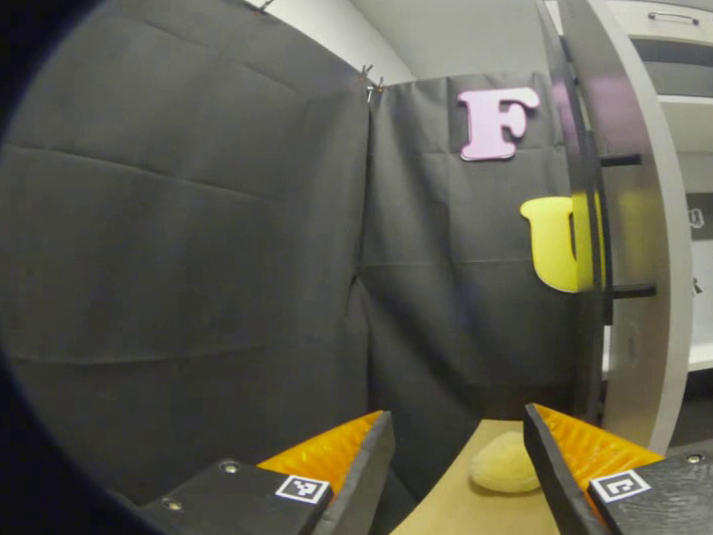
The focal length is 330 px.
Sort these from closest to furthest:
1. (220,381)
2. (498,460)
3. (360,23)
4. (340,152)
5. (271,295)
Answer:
(498,460)
(220,381)
(271,295)
(340,152)
(360,23)

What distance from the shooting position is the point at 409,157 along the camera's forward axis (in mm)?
980

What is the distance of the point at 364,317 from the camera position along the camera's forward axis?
3.345 ft

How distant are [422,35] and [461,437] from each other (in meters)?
2.428

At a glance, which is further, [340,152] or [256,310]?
[340,152]

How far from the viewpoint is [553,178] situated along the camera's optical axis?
740mm

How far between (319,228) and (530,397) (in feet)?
2.702

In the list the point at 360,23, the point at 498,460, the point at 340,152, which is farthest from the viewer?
the point at 360,23

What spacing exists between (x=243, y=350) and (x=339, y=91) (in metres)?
0.946

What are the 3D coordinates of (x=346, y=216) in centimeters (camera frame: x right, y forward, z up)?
(-3.5, 99.3, 17.8)

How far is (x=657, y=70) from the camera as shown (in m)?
0.305

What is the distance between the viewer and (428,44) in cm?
163.9

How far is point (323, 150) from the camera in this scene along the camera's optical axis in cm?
91.8

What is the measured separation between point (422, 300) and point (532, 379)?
16.66 inches

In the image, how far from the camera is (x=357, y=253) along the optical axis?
40.12 inches

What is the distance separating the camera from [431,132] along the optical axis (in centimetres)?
95.1

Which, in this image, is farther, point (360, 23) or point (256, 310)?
point (360, 23)

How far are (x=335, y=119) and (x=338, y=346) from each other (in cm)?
79.8

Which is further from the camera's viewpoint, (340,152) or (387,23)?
(387,23)

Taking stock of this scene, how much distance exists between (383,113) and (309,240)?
1.972ft

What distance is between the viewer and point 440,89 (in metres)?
0.954

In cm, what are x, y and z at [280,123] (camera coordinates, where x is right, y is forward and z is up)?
(-23.7, 78.8, 42.7)

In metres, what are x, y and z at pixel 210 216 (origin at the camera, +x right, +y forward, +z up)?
(-0.329, 0.646, 0.115)
